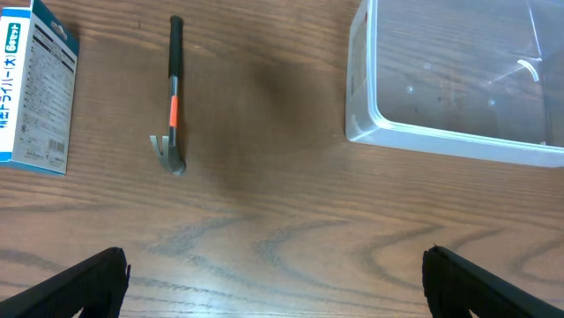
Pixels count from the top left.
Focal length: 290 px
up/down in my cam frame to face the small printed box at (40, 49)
up

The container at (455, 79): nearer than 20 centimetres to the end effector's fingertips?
no

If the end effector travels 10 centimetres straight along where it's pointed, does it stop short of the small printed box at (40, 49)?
yes

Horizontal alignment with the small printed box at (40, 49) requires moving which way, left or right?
left

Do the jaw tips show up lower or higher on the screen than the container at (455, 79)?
lower

